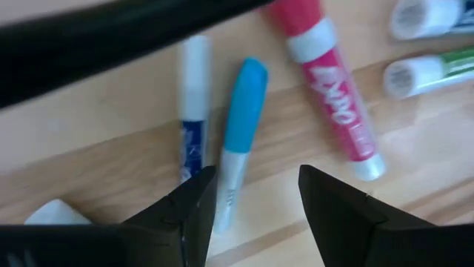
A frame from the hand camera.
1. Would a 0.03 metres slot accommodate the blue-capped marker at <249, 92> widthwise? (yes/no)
yes
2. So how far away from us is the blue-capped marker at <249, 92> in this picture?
From the viewpoint of this photo, the blue-capped marker at <249, 92> is 9.2 centimetres away.
